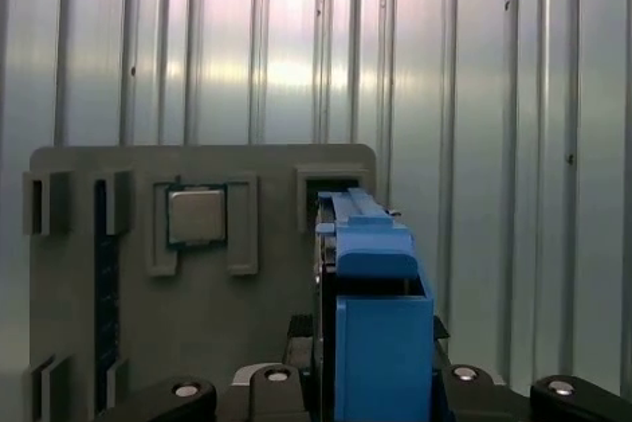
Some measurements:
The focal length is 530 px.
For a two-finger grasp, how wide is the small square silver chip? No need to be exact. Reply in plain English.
The estimated width of the small square silver chip is 3 centimetres.
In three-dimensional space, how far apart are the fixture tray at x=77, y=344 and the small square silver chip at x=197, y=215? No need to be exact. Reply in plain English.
A straight line from the fixture tray to the small square silver chip would be 11 centimetres long.
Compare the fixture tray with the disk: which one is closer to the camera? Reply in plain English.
Checking the fixture tray against the disk, the one with less depth is the disk.
